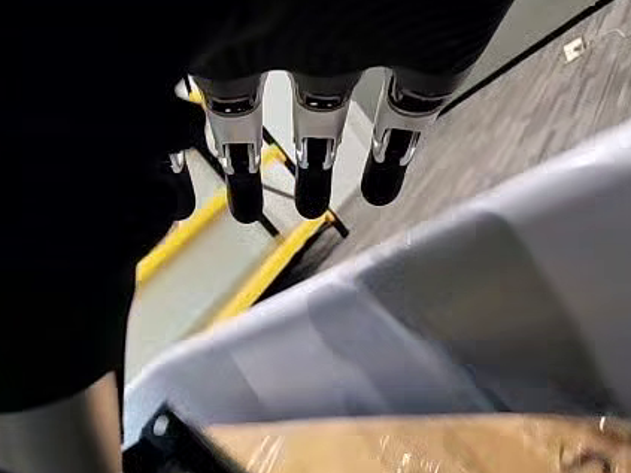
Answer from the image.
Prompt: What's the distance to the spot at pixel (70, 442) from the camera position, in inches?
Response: About 2.7 inches.

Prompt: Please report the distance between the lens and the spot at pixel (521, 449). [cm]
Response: About 10.3 centimeters.

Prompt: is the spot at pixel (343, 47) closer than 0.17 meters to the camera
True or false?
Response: True.

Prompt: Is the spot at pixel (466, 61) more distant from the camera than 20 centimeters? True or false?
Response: False.

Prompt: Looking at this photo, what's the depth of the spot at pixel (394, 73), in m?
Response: About 0.109 meters.

